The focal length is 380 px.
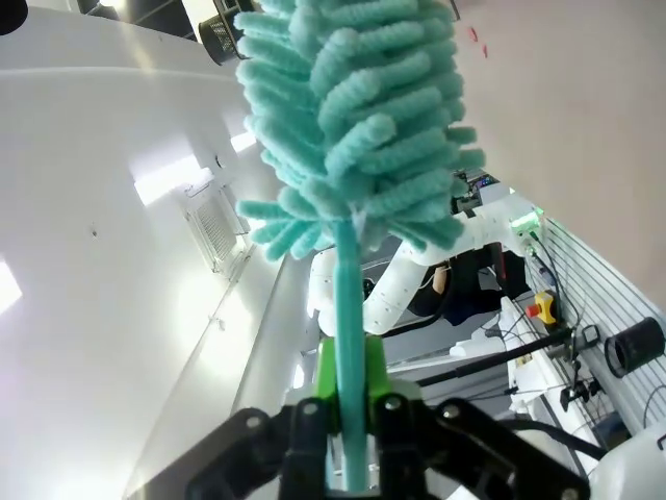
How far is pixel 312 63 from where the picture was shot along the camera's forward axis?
0.12m

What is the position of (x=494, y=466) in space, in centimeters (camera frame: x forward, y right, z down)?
(8.0, 4.3, 5.2)

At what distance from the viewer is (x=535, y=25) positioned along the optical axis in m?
0.41

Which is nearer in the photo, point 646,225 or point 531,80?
point 646,225

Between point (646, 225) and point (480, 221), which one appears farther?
point (480, 221)

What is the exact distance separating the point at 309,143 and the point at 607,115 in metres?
0.42

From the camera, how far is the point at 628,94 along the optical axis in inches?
10.87

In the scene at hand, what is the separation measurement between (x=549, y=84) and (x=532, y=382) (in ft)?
2.66

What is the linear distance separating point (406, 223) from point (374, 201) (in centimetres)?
1.6

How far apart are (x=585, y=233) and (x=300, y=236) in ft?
1.83

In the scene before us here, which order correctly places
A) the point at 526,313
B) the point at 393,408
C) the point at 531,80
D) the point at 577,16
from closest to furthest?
the point at 393,408
the point at 577,16
the point at 531,80
the point at 526,313

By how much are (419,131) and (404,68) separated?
0.075 feet

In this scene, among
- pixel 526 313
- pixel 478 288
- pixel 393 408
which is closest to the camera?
pixel 393 408

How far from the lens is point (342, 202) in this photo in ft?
0.41

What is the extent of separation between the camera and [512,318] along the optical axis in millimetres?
1082

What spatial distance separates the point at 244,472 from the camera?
0.09 meters

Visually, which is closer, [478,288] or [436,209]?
[436,209]

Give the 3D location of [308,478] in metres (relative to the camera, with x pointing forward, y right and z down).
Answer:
(0.076, -0.004, 0.049)

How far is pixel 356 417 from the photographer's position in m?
0.11

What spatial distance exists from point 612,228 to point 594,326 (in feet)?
1.42

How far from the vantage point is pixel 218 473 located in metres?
0.08

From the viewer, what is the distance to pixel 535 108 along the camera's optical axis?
0.54 m

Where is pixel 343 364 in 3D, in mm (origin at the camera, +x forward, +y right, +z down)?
(114, 6, 32)
